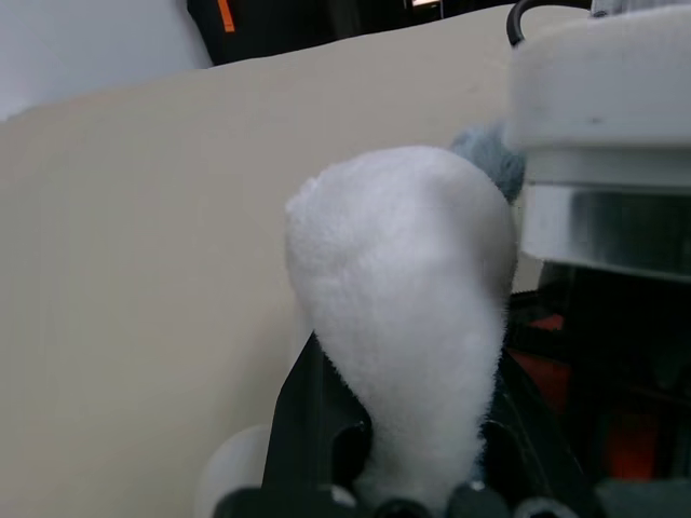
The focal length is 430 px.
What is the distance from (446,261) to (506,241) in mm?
16

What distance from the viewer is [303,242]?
0.221 ft

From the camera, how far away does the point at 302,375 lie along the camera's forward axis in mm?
68

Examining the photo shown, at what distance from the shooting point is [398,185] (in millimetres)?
64

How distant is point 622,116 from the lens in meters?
0.045

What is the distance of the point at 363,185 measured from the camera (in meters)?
0.065

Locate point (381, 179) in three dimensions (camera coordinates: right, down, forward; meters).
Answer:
(0.005, -0.013, 0.065)

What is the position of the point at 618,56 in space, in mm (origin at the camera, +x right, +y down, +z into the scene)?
(29, -23, 45)

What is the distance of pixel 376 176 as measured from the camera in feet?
0.216

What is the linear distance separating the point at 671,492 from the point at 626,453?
0.031 m

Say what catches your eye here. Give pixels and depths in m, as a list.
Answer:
- soft white wad [411, 281]: 0.057 m

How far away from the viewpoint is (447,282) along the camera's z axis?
0.059m

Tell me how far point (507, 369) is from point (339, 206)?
3.8 centimetres

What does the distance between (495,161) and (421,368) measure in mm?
45

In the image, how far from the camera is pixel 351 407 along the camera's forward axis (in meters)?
0.060

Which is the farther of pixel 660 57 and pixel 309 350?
pixel 309 350

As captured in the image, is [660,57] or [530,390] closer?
[660,57]
